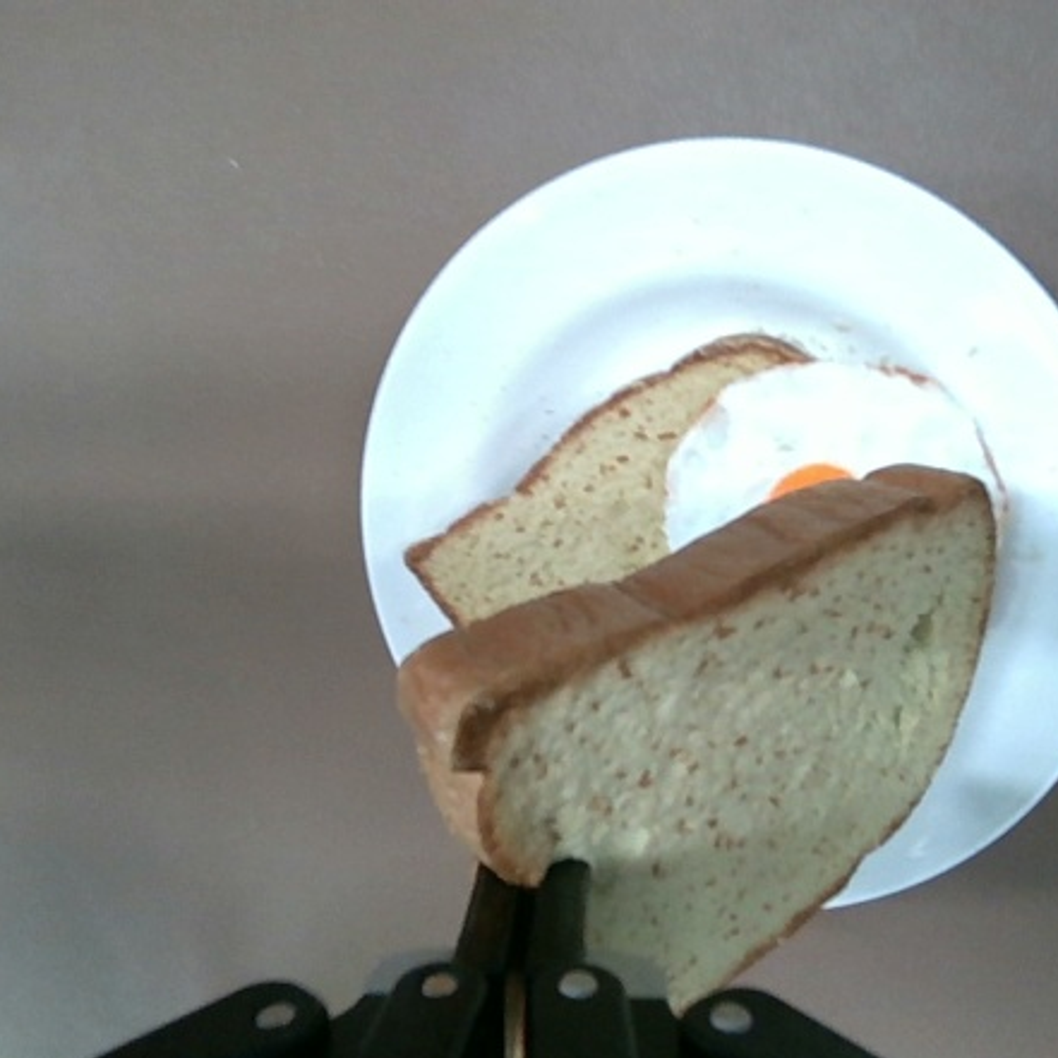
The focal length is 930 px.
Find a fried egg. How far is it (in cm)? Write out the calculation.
Pixel: (797, 425)
Edge pixels: (670, 464), (977, 427)
Span in pixels = √((977 - 670)² + (464 - 427)²) = 309 px
Physical span ≈ 8.4 cm
Distance = focal length · physical span / span in pixels = 930 · 8.4 / 309 = 25.3 cm
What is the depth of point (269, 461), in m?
0.353
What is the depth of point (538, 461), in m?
0.294
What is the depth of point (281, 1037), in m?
0.106
